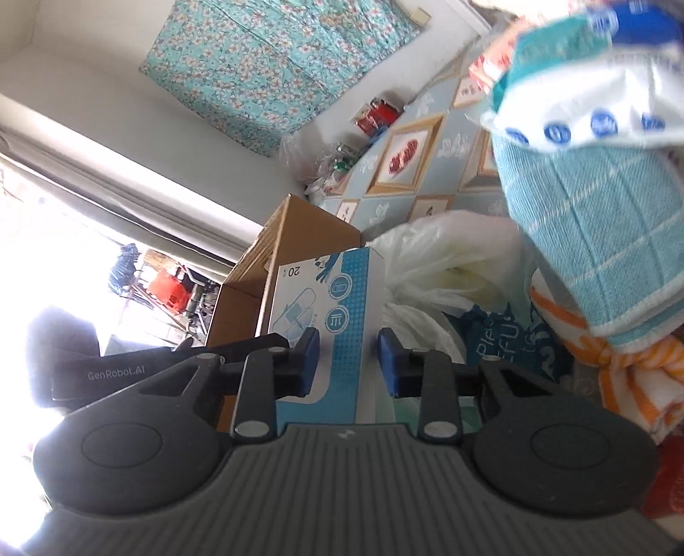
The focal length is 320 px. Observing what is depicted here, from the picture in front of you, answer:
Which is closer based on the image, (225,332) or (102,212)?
(225,332)

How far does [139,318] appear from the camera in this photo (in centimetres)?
223.3

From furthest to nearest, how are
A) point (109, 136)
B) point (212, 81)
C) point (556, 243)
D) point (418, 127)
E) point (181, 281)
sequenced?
1. point (181, 281)
2. point (212, 81)
3. point (109, 136)
4. point (418, 127)
5. point (556, 243)

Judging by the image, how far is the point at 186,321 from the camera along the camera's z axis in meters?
2.177

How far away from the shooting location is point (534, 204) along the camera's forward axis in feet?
0.389

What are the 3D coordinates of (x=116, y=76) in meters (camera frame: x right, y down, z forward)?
(-1.488, -1.196, 1.375)

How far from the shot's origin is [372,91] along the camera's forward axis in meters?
1.600

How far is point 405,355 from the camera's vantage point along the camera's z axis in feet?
0.333

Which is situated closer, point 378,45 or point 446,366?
point 446,366

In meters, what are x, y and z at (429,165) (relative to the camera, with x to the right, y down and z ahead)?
(0.102, -0.123, 0.385)

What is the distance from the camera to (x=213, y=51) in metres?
1.367

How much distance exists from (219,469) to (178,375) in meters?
0.040

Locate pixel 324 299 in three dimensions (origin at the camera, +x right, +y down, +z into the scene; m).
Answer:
(-0.011, 0.017, 0.146)

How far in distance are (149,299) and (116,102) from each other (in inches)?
61.09

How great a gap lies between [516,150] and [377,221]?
0.318 meters

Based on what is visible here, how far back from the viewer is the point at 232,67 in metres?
1.454

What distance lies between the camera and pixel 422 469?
0.046 m

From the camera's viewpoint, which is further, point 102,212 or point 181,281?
point 181,281

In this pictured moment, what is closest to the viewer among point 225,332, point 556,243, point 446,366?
point 446,366

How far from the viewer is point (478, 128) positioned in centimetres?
32.6

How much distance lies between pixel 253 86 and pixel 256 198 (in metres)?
0.652

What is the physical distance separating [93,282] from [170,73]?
1.922 m

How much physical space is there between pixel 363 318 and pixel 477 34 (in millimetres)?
1779
